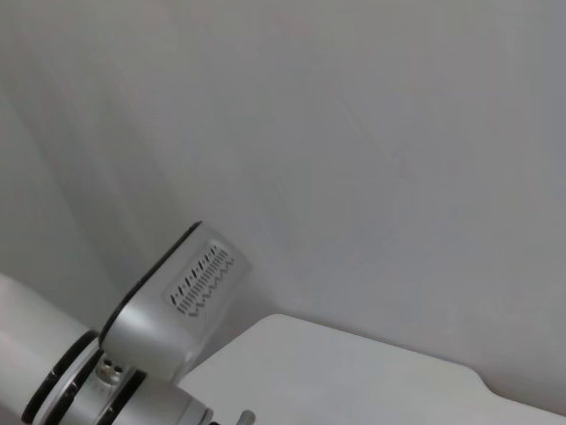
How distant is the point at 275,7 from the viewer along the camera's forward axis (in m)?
0.52

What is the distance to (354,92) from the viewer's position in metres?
0.52

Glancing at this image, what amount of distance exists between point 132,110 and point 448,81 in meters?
0.53

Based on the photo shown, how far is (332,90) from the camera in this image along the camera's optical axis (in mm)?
534

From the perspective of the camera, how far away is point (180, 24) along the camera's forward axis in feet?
2.08

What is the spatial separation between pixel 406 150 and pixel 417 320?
211mm

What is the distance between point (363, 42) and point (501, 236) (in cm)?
19.6

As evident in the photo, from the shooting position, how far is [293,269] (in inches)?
29.86

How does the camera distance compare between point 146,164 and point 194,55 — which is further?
point 146,164

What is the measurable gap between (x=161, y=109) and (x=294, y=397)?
1.326 feet

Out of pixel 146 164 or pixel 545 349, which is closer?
pixel 545 349

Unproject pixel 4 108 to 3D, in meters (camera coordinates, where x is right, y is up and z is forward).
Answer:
(-0.534, 0.199, 1.128)

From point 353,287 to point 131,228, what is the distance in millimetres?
542

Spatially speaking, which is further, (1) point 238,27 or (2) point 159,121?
(2) point 159,121

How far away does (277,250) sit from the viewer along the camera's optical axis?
760 millimetres

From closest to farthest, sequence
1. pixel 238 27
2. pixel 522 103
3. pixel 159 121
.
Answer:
pixel 522 103, pixel 238 27, pixel 159 121

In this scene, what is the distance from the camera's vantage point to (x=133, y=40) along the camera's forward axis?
28.64 inches

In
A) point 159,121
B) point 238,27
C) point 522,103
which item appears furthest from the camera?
point 159,121

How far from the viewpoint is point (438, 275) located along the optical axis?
1.883ft

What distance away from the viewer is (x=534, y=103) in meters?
0.40

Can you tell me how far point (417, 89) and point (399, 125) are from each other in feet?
0.14

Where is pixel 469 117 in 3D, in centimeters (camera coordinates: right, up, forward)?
(14.2, 7.2, 44.7)

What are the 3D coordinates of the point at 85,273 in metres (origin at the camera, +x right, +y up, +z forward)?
(-0.435, -0.135, 1.295)
